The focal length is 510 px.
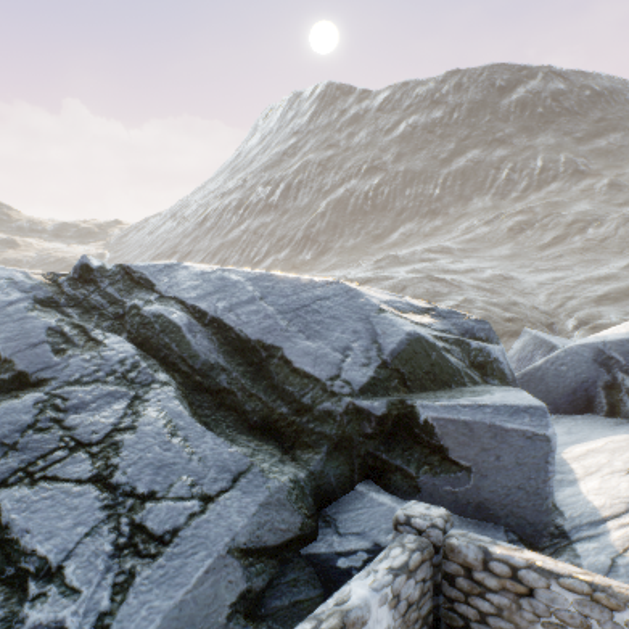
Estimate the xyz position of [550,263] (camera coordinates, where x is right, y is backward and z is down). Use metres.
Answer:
(20.79, -48.04, -4.55)

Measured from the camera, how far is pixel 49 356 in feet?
35.3

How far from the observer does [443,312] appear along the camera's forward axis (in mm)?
14533

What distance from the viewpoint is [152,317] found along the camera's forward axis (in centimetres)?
1208

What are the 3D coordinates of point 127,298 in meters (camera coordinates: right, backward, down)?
(-4.91, -13.04, -0.41)

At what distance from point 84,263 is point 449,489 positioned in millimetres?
10697

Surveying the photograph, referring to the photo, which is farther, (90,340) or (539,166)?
(539,166)

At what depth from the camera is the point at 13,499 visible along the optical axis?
7848 mm

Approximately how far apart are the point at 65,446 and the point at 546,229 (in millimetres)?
56175

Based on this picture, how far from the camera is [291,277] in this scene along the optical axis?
13.5 metres

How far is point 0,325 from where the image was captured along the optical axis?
11.6 metres

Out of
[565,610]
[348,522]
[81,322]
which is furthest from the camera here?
[81,322]

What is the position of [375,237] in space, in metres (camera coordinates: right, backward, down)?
(8.36, -74.47, -10.94)

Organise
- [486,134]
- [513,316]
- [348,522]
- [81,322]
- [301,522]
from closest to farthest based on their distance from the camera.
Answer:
[301,522] < [348,522] < [81,322] < [513,316] < [486,134]

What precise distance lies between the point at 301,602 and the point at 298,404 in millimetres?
3569

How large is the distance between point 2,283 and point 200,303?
18.3 feet

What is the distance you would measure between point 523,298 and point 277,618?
33629mm

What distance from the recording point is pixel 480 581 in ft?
23.7

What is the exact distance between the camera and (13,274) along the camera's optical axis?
13.4 metres

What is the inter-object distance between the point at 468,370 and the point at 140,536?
8.89m

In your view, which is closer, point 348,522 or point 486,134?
point 348,522

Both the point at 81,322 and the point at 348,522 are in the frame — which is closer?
the point at 348,522

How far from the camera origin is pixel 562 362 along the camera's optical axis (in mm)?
15583
